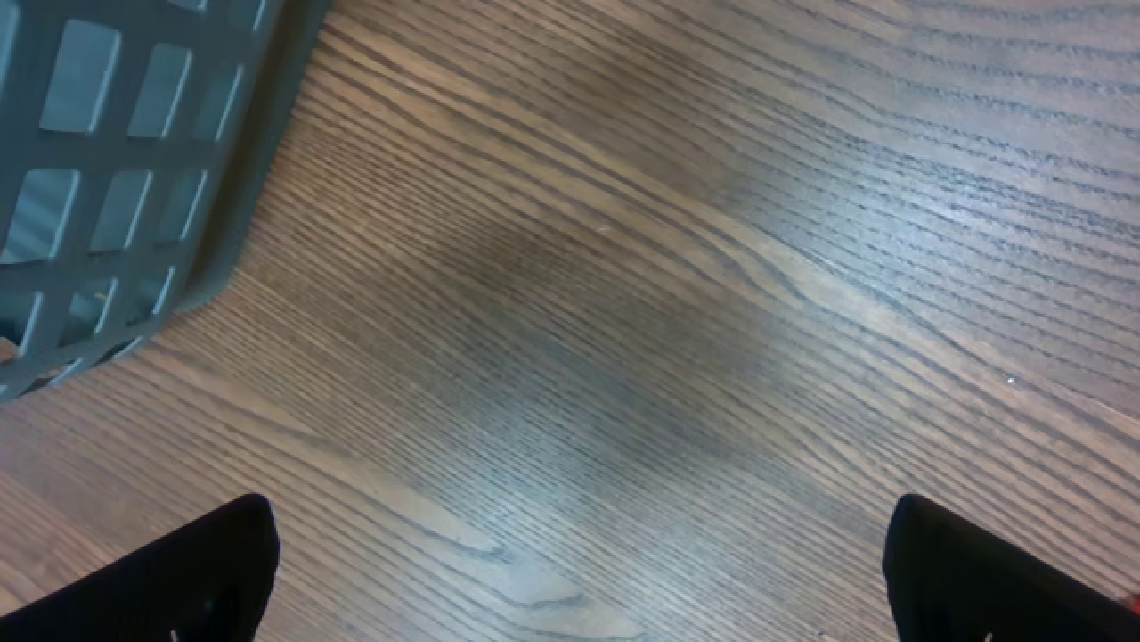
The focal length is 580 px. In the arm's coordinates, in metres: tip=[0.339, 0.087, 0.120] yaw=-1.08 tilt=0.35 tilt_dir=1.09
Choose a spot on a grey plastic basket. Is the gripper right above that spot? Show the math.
Grey plastic basket: at (132, 241)
Going straight down, the gripper lands at: (638, 356)
Error right in the picture ~ -0.150 m
Error up in the picture ~ 0.043 m
Picture right, in the arm's axes = (cos(yaw), sin(yaw)) = (cos(-1.08), sin(-1.08)) = (0.471, -0.882)
Picture up, in the arm's axes = (-sin(yaw), cos(yaw)) = (0.882, 0.471)
Move = error right * picture right + error up * picture up = -0.150 * (0.471, -0.882) + 0.043 * (0.882, 0.471) = (-0.033, 0.153) m
Goal = tip + move = (0.339, 0.087) + (-0.033, 0.153) = (0.306, 0.240) m
Distance to move = sqrt((-0.033)**2 + 0.153**2) = 0.157 m
Lined up (within 0.02 m)? 0.157 >= 0.02, so no
